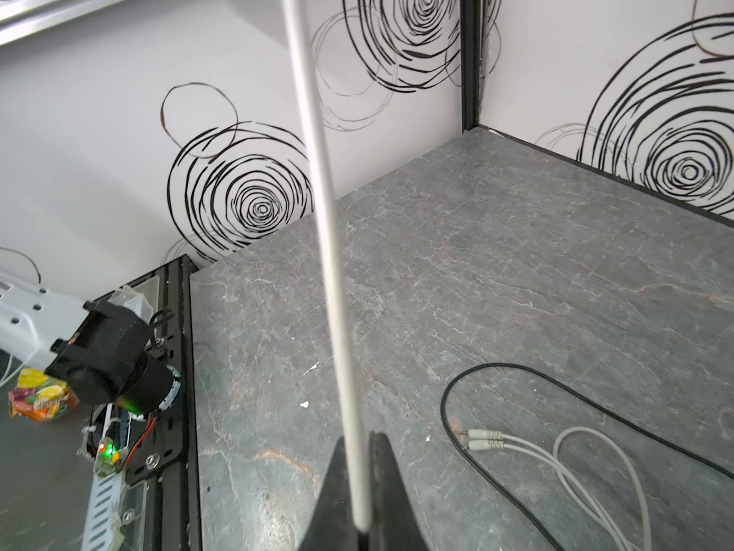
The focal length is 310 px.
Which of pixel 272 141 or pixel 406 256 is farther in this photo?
pixel 272 141

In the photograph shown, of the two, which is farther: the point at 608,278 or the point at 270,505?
the point at 608,278

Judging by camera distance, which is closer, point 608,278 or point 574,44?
point 608,278

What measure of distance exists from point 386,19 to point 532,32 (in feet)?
0.89

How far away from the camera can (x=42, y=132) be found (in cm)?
45.7

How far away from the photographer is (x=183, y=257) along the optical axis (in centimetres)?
64.5

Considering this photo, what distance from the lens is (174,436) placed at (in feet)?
1.22

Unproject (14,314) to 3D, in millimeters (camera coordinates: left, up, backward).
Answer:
(326, -34, -277)

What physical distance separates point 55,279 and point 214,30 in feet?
1.69

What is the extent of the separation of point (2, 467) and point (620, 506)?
721mm

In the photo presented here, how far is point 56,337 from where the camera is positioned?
0.29 meters

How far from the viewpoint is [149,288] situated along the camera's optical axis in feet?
1.97

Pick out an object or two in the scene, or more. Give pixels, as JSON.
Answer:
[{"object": "white cable", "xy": [329, 238]}, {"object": "black cable", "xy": [445, 395]}]

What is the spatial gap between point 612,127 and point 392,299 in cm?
46.0

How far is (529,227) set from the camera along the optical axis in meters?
0.48

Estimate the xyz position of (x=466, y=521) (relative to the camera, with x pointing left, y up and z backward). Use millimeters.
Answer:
(-86, -199, -270)

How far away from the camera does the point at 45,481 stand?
0.38 m

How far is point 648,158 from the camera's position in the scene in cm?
48.9
